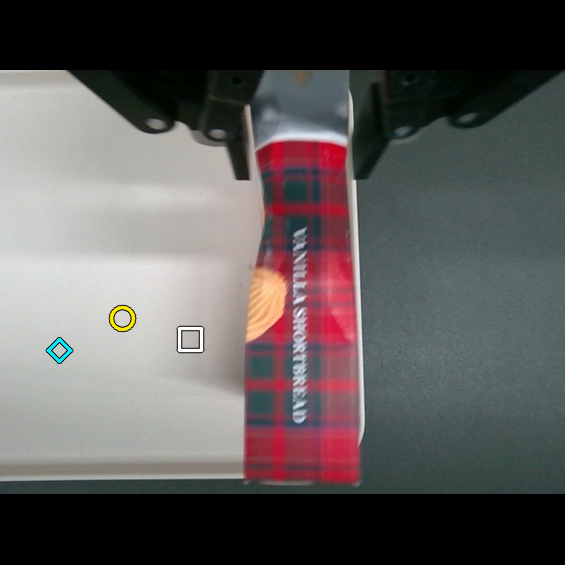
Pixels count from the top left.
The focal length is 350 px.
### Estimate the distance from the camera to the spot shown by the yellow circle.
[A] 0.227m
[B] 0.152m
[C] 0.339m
A

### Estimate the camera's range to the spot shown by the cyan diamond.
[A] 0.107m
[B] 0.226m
B

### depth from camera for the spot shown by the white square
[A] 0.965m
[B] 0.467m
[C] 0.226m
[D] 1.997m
C

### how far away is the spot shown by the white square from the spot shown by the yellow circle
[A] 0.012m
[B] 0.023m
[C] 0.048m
C

